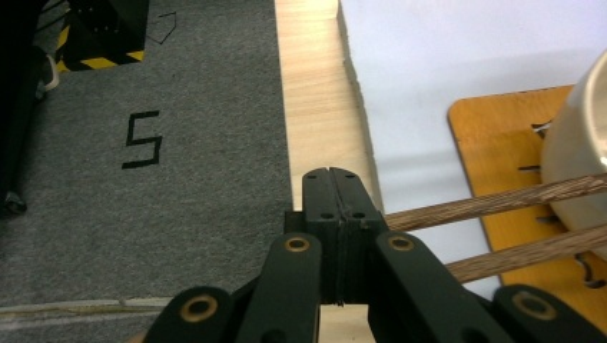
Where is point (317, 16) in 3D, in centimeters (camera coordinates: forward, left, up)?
(27.1, -1.3, 13.7)

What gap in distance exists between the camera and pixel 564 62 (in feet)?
0.693

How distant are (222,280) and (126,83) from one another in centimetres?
76.9

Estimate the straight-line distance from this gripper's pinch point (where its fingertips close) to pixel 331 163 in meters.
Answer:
0.104

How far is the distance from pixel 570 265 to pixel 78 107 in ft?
4.267

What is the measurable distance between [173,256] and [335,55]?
76.4 cm

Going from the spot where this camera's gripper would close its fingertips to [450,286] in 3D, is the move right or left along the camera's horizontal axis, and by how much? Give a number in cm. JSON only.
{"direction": "right", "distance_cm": 1.8}

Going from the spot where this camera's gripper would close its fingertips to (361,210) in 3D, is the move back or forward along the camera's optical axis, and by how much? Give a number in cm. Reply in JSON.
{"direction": "back", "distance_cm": 2.9}

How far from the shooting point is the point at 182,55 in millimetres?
1109

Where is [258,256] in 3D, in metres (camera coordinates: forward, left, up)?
(0.822, 0.117, -0.224)

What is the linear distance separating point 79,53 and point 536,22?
1369 millimetres

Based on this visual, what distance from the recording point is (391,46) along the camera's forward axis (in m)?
0.228

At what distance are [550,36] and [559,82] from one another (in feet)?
0.133

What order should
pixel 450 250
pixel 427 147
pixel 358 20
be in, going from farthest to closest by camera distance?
pixel 358 20 → pixel 427 147 → pixel 450 250

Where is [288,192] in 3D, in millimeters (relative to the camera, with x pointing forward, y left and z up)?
(883, 40, -57)

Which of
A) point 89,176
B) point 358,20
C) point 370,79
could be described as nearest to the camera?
point 370,79

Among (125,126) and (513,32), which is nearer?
(513,32)

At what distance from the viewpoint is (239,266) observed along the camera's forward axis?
81.5cm

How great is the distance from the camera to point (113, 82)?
1084 mm

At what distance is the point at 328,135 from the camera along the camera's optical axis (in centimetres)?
22.5

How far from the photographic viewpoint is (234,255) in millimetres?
827

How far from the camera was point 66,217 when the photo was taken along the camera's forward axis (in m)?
0.902

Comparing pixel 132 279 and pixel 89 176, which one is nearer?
pixel 132 279

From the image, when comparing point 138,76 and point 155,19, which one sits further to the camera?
point 155,19

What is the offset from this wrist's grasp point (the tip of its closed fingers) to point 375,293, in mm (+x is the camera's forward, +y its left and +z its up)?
(-39, -8, -22)

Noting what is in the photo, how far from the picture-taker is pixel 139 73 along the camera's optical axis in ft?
3.576

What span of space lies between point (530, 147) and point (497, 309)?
0.170 metres
